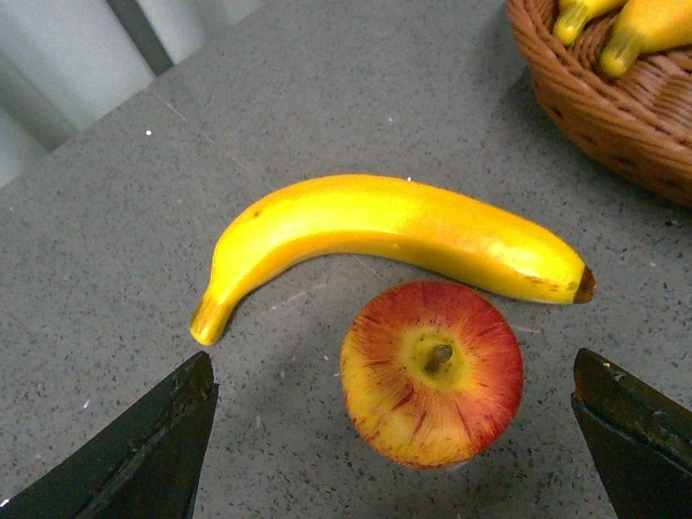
Operator: If the centre marker had to be moved to sit on the yellow banana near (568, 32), should the marker go right or left?
Robot: right
Operator: Camera's-eye view: which sideways move, left or right, would carry the gripper clear of the yellow banana?
Robot: left
Operator: Assuming identical actual sizes, which would cover more pixels: the yellow banana or the apple?
Robot: the apple
Operator: Plotting raw top-origin pixel (x, y) centers on a standard y-up chart, which point sits nearer the chart's top, the apple or the yellow banana?
Robot: the apple
Operator: If the two were slid sideways, each keeping its distance from the camera, until they overlapped in the picture, which of the yellow banana or the apple would be partly hidden?
Robot: the yellow banana
Operator: In standard image coordinates, is the x value of the wicker basket near (630, 121) less than half the image width?
Robot: no
